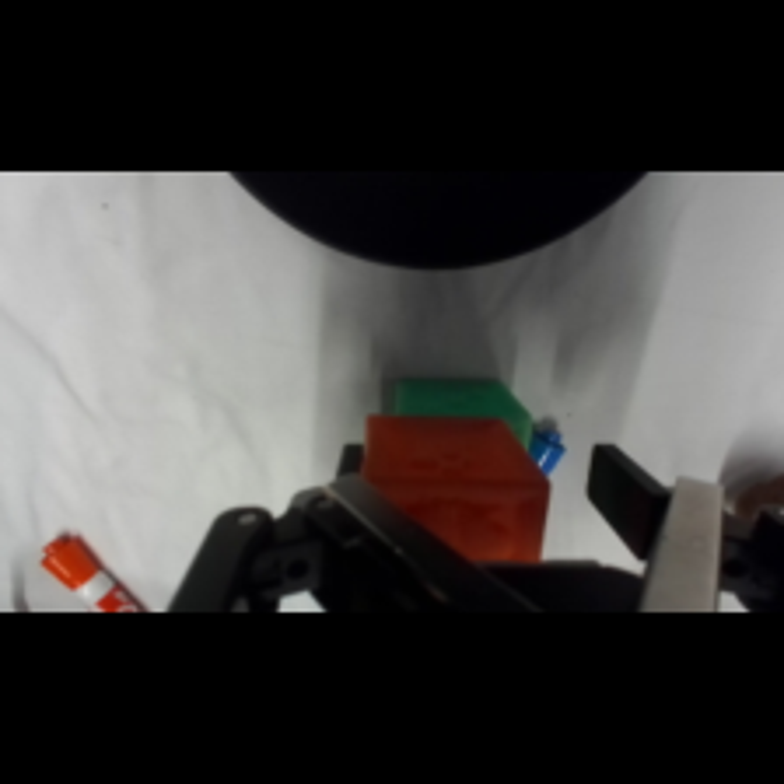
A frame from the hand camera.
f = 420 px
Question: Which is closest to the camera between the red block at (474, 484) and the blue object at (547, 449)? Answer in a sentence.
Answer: That's the red block.

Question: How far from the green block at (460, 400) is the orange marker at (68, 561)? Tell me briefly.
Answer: ~234 mm

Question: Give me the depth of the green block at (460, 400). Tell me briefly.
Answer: Roughly 189 mm.

